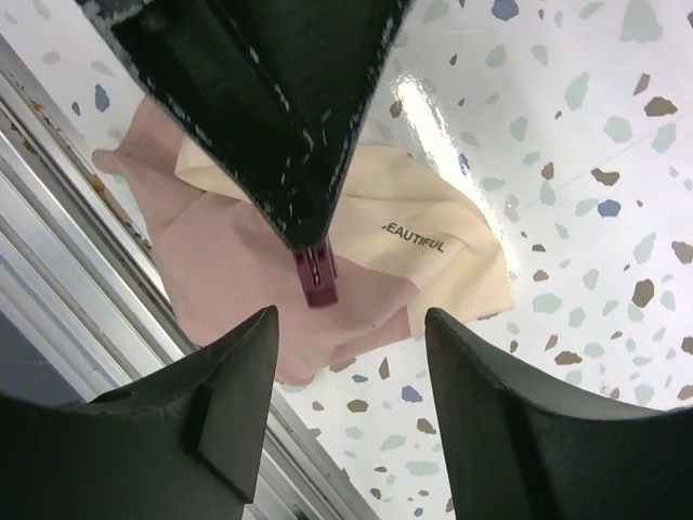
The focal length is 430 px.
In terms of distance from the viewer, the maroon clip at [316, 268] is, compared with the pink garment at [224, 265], closer.
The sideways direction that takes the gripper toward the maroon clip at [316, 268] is left.
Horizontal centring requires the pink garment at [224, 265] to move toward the right.
